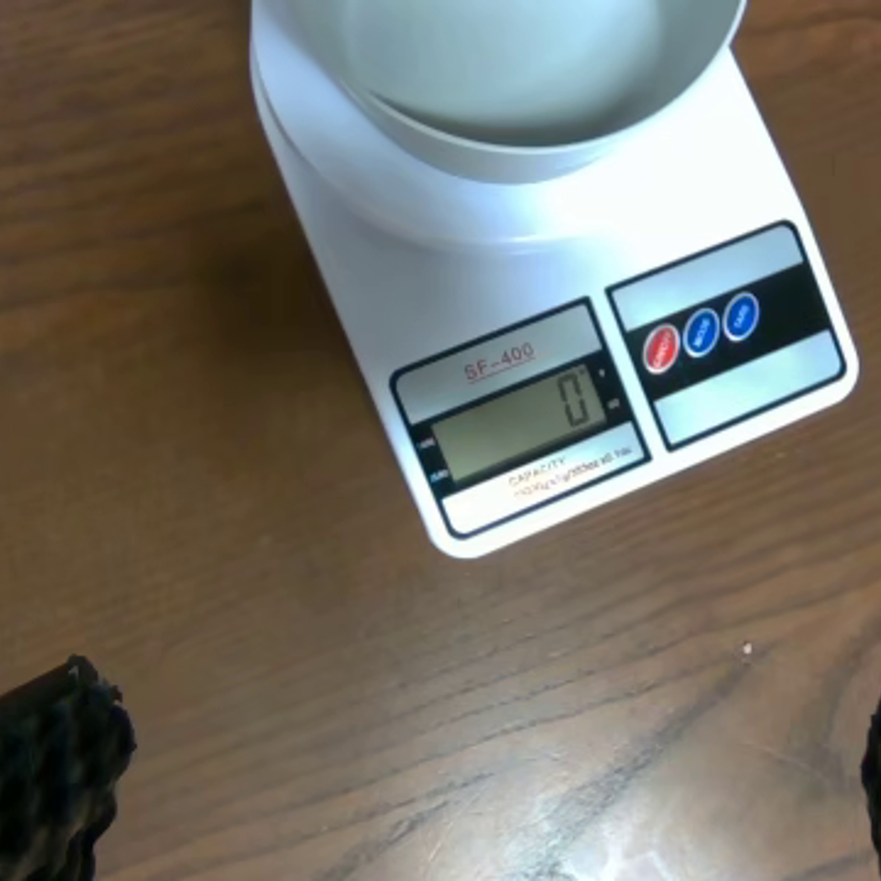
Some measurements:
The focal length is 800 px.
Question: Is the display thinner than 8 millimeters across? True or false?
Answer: false

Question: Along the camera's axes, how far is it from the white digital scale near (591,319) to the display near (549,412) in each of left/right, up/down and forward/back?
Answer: left 13 millimeters / down 29 millimeters / back 2 millimeters

